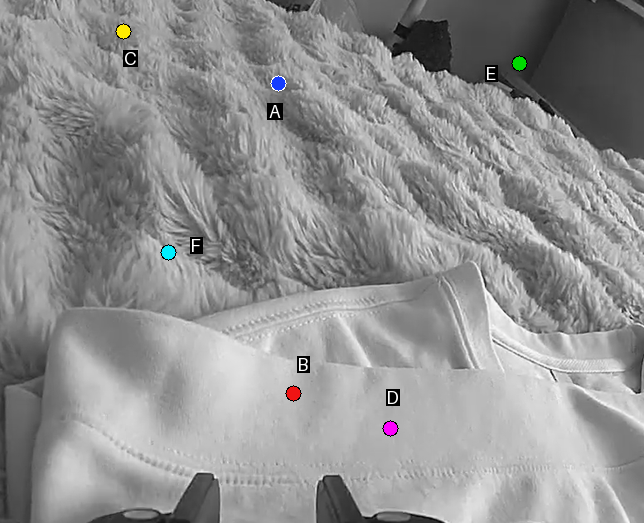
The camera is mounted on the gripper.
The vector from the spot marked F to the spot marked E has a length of 161 cm.
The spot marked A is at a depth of 46 cm.
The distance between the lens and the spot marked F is 25 cm.
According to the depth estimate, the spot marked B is 21 cm from the camera.
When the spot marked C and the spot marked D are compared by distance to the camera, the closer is the spot marked D.
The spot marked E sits 162 cm from the camera.
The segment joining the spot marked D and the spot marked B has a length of 4 cm.
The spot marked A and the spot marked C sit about 12 cm from each other.
